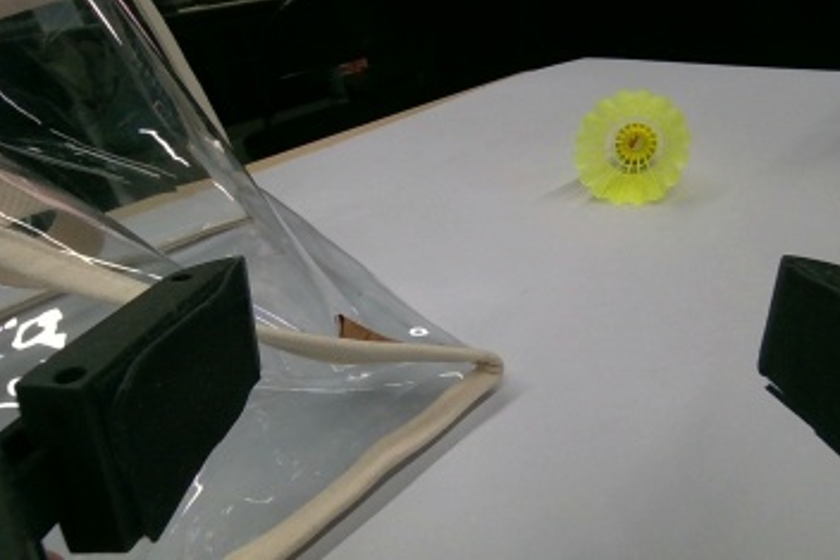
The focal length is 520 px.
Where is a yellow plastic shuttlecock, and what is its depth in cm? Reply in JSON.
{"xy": [631, 146], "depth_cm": 30.3}
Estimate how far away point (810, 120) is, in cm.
40.0
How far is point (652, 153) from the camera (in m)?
0.30
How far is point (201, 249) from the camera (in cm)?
31.0
